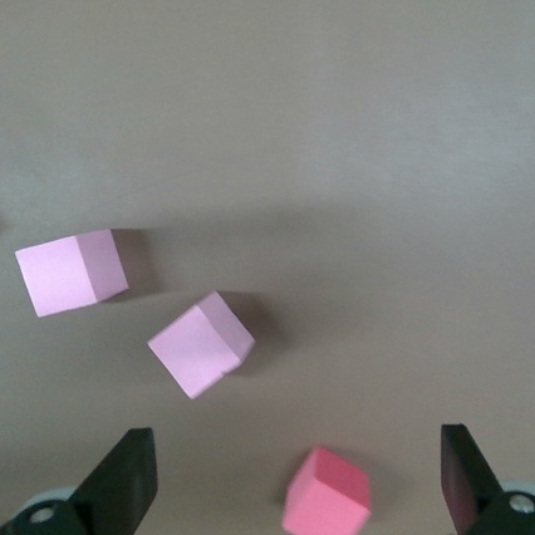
est. distance the purple block at x=205, y=344 to the pink block at x=327, y=507	18.7 centimeters
the purple block at x=205, y=344 real width	7.6 centimeters
depth at the pink block at x=327, y=507	44.1 centimeters
distance camera to the purple block at x=205, y=344	42.5 centimeters
